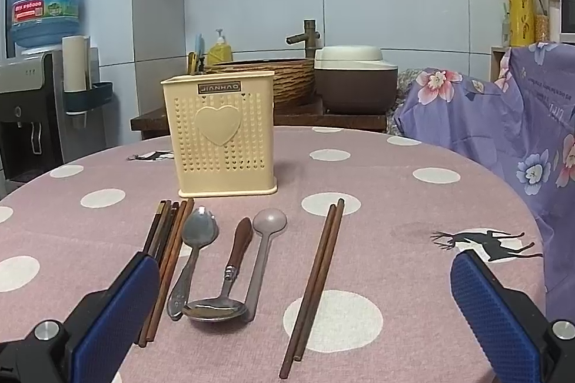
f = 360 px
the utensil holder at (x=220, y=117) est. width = 13.0 cm.
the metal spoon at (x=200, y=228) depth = 35.1 cm.
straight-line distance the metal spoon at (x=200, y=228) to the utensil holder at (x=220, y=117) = 14.6 cm.
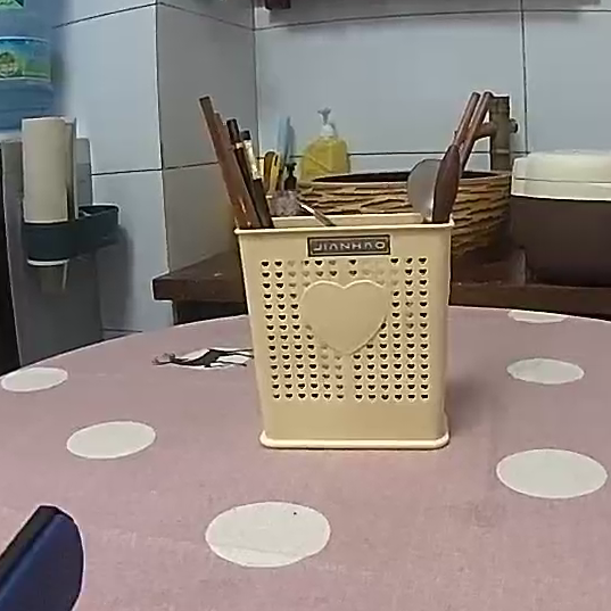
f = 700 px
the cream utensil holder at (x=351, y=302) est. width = 13.0 cm.
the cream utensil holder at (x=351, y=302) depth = 45.5 cm.
